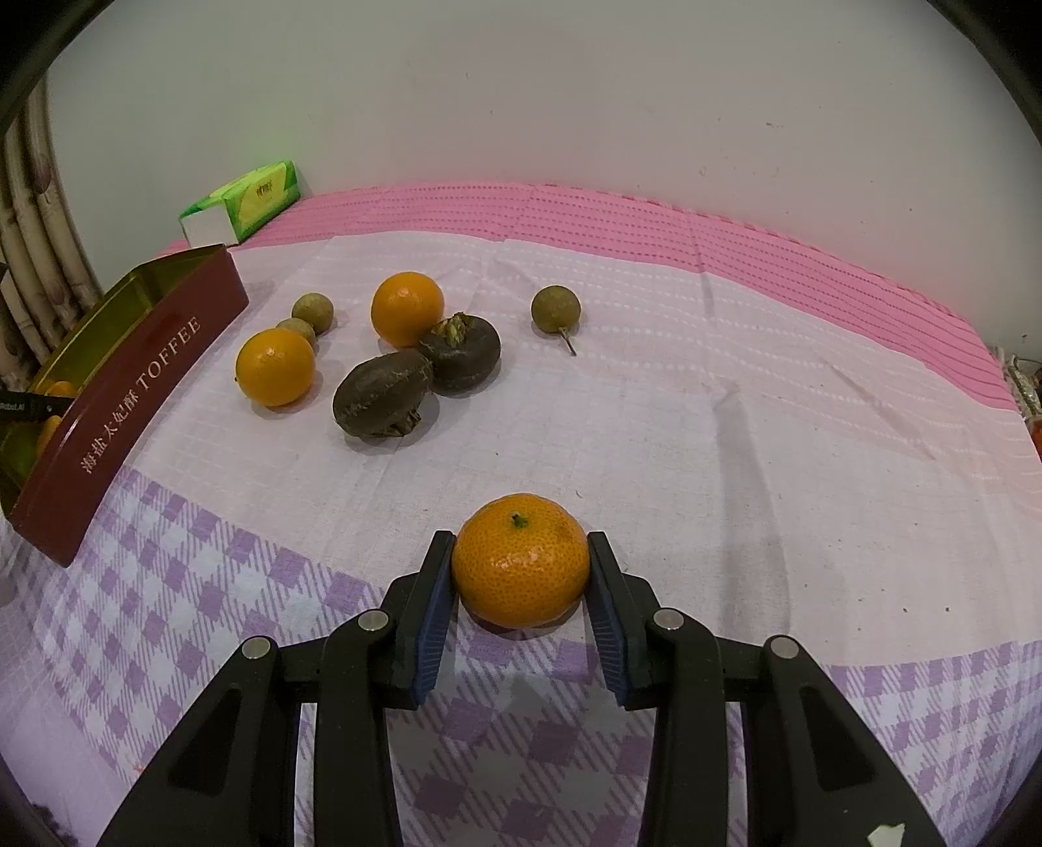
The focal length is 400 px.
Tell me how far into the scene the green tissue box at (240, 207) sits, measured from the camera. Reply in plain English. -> The camera's distance to the green tissue box at (240, 207) comes out to 29.9 cm.
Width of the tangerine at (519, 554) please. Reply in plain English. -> The tangerine at (519, 554) has a width of 3.7 cm.
